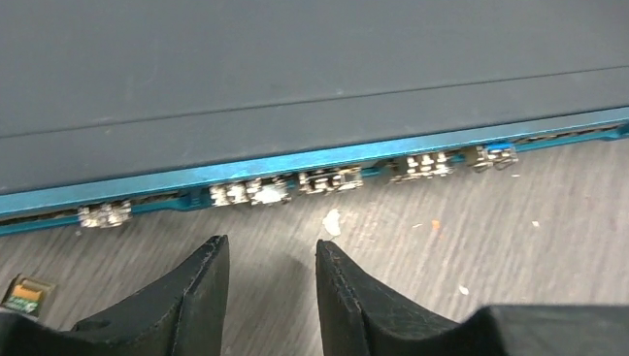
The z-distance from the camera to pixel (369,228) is 17 cm.
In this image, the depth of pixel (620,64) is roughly 18 cm.
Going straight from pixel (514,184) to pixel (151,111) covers 16 cm.
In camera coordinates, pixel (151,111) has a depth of 12 cm.
